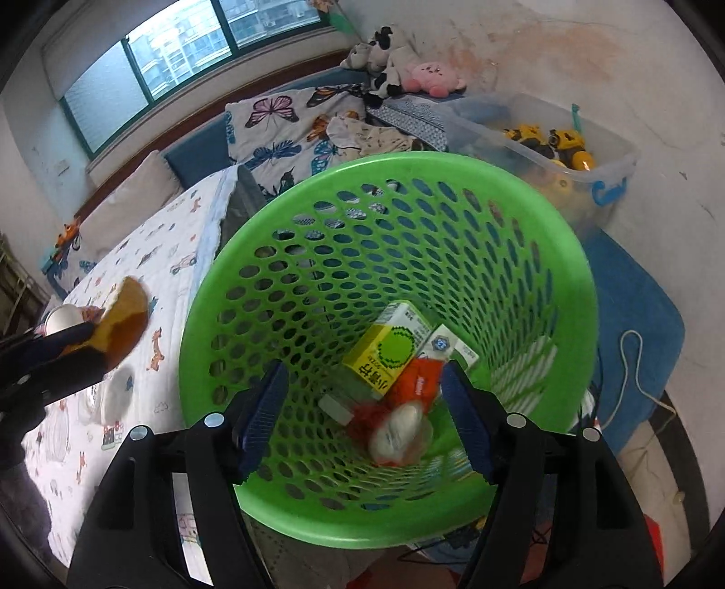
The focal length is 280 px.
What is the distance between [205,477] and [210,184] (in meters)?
0.529

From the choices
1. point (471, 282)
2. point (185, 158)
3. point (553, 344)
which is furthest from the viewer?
point (185, 158)

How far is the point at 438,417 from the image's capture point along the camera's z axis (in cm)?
29.3

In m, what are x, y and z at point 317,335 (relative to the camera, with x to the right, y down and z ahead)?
(-0.055, 0.050, 0.319)

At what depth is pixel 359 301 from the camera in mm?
339

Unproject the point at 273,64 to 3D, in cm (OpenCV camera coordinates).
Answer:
(-58.6, -146.5, 127.4)

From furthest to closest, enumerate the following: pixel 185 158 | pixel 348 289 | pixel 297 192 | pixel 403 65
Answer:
pixel 185 158, pixel 403 65, pixel 348 289, pixel 297 192

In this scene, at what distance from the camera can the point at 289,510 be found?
0.314ft

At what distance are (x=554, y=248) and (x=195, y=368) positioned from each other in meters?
0.240

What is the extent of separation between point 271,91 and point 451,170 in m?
1.267

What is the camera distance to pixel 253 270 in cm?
23.8

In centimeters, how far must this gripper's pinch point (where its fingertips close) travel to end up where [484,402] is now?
6.0

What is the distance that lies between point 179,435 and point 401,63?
1192 mm

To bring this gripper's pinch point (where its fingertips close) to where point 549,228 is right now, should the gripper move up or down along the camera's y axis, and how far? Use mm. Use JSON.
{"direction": "up", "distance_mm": 72}

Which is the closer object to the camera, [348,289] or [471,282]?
[471,282]

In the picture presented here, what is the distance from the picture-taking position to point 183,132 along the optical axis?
1.067 m

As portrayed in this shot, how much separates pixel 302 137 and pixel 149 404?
3.418 feet

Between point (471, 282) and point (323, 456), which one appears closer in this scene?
point (323, 456)

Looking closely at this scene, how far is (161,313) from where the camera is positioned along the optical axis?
246 mm

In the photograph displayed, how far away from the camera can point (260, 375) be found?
0.747 feet

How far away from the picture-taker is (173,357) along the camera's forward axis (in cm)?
20.2

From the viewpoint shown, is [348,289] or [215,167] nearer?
[348,289]

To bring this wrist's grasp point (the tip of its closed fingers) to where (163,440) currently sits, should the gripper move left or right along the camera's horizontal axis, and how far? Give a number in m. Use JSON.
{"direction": "left", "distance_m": 0.066}

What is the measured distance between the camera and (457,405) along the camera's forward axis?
94 millimetres

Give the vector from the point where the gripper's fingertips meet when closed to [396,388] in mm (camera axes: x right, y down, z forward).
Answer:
(34, 69, 163)

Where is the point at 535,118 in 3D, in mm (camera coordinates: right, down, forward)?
(468, -476, 550)

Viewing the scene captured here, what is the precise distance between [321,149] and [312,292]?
2.708 ft
